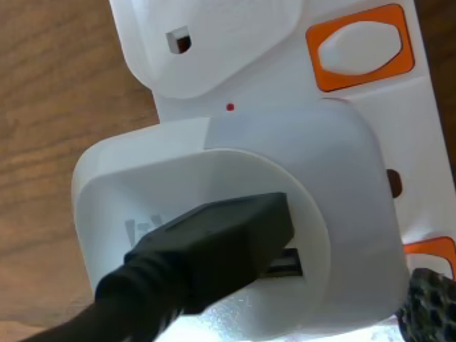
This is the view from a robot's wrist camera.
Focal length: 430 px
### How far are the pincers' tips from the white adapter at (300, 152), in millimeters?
48

